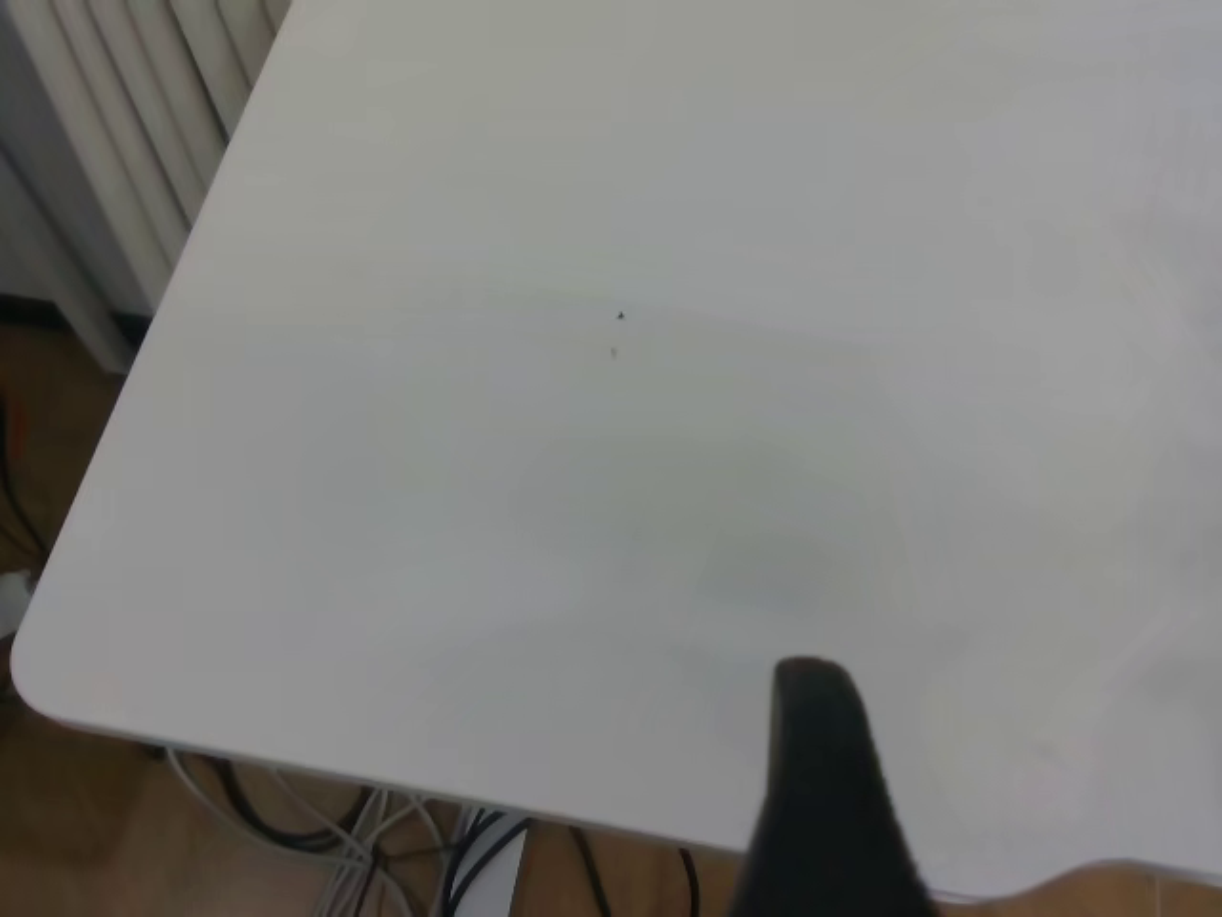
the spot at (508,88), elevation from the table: 0.0 cm.
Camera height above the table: 47.6 cm.
